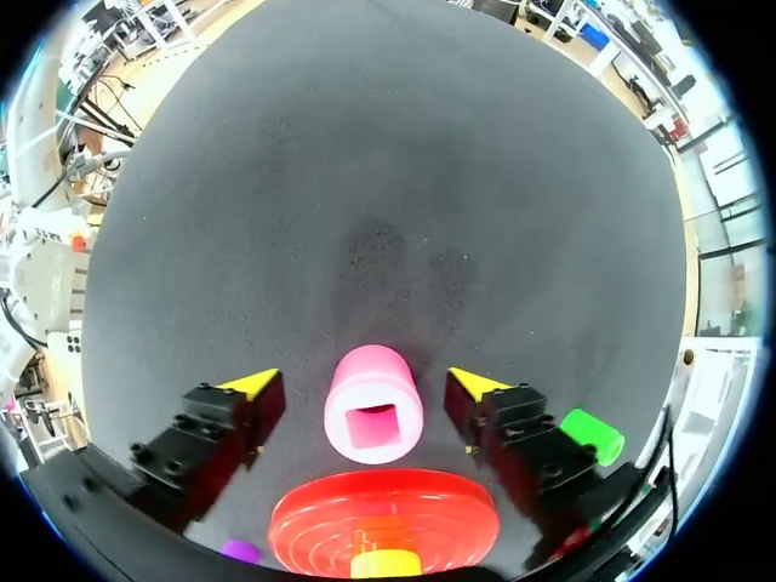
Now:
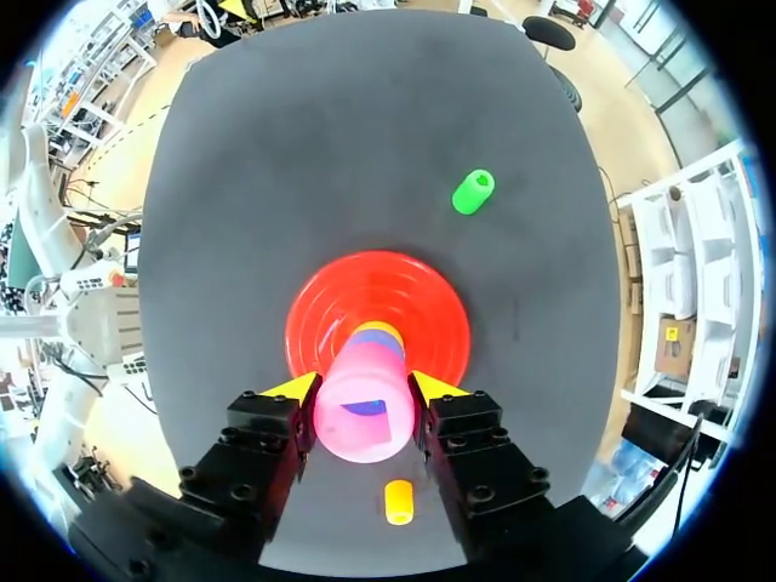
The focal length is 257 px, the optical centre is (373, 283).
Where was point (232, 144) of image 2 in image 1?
[271, 137]
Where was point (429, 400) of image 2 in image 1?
on the gripper
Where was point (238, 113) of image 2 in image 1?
[308, 80]
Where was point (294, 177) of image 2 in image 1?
[367, 293]
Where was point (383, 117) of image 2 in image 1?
[557, 246]
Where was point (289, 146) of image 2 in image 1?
[381, 209]
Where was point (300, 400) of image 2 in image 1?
on the gripper
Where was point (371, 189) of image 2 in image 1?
hidden
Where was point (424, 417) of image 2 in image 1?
on the gripper
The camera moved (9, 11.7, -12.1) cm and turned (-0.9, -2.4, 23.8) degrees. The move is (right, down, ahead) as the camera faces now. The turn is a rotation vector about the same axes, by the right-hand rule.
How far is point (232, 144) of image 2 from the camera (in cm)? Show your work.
Match in image 1: (271, 137)
Lens distortion: too large to triangulate
Estimated depth ≈ 26.0 cm
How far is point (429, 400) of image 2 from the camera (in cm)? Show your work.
Match in image 1: it moves with the camera, so can't triangulate
Estimated depth ≈ 8.3 cm
